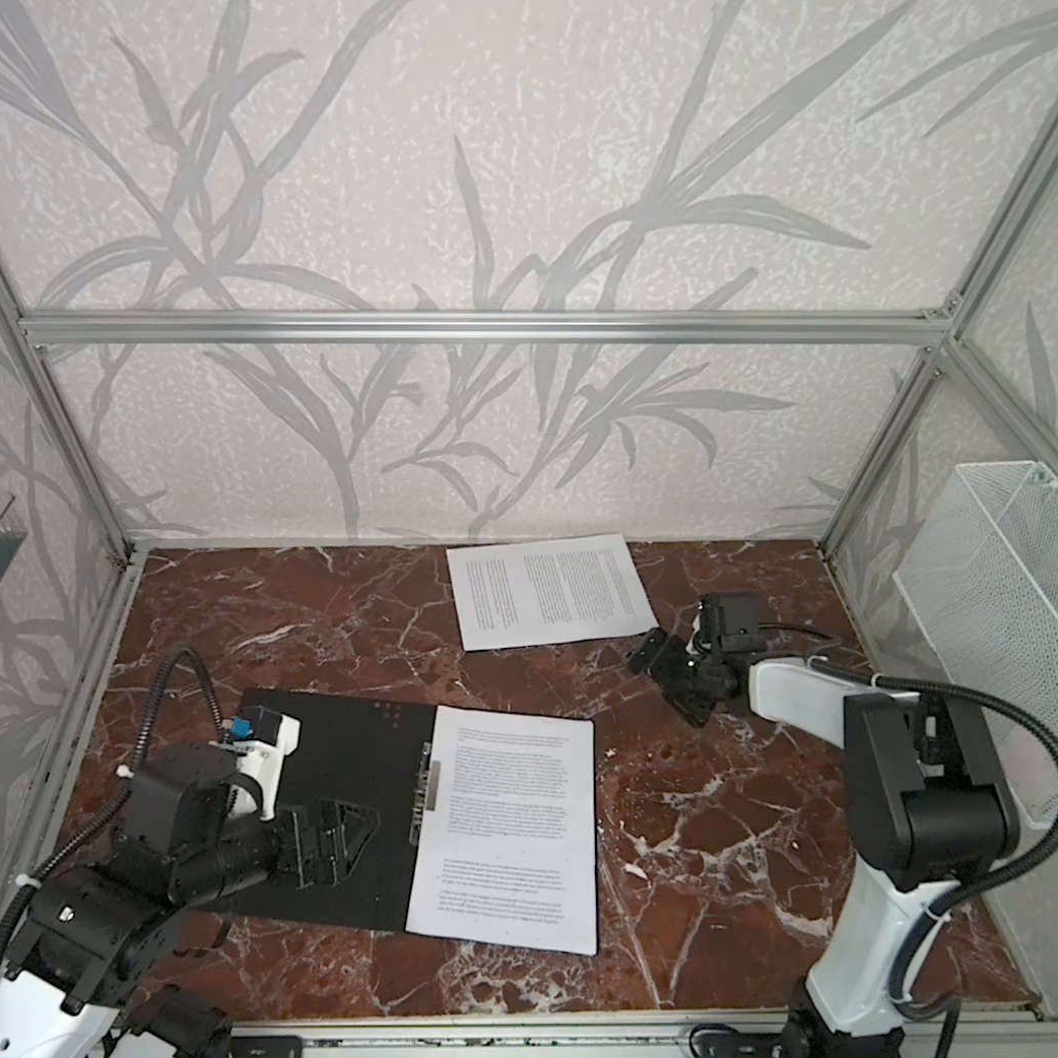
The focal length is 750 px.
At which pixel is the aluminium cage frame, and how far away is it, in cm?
(253, 1043), 77.0 cm
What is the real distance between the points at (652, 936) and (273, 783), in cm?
49.5
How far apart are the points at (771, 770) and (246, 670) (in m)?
0.733
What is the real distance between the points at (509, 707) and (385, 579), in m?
0.304
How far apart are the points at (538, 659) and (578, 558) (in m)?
0.218
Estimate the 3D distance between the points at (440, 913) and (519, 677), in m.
0.352
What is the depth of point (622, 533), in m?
1.258
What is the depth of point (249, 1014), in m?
0.797
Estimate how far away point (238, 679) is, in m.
1.074
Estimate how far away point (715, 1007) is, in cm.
80.3
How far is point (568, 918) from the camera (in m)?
0.855
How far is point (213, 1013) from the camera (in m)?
0.679
